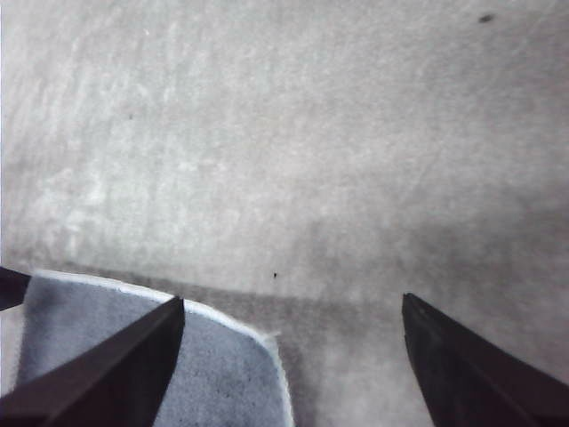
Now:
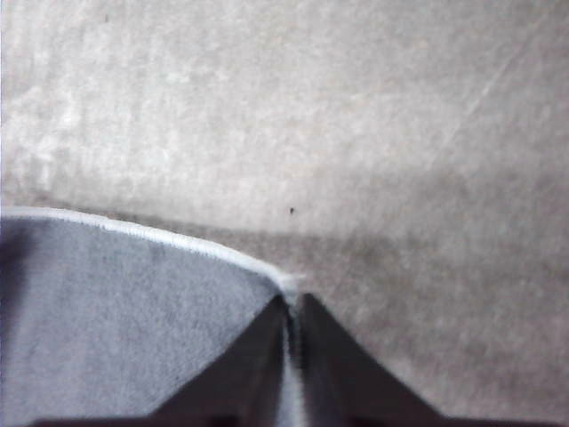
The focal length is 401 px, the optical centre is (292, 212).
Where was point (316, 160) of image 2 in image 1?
[293, 235]
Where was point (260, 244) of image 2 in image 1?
[251, 303]
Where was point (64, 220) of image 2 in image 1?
[84, 283]
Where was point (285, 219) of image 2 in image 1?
[270, 282]
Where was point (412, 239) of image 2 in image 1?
[365, 298]
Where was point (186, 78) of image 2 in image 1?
[194, 167]
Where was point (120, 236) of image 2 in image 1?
[133, 297]
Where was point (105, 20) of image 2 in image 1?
[129, 118]
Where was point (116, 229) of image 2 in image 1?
[130, 292]
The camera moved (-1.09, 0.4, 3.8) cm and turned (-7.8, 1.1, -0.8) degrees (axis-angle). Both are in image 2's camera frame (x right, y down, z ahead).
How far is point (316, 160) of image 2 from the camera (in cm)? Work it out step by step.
Match in image 1: (293, 235)
Lens distortion: small
With the camera's turn undone = (293, 235) rotated by (7.8, -1.1, 0.8) degrees = (285, 180)
Parallax in x = 285 - 316 = -31 px
Pixels from centre = 285 - 292 = -7 px
Depth = (focal length * move right - pixels from centre * move ahead) / parallax = (401 * (-1.09) - (-7) * 3.8) / (-31) = (-437.09 - (-26.6)) / (-31) = -410.49 / (-31) = 13.2 cm
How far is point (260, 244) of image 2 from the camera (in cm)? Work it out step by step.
Match in image 1: (251, 303)
Lens distortion: small
With the camera's turn undone = (251, 303) rotated by (7.8, -1.1, 0.8) degrees = (243, 246)
Parallax in x = 243 - 260 = -17 px
Pixels from centre = 243 - 292 = -49 px
Depth = (focal length * move right - pixels from centre * move ahead) / parallax = (401 * (-1.09) - (-49) * 3.8) / (-17) = (-437.09 - (-186.2)) / (-17) = -250.89 / (-17) = 14.8 cm
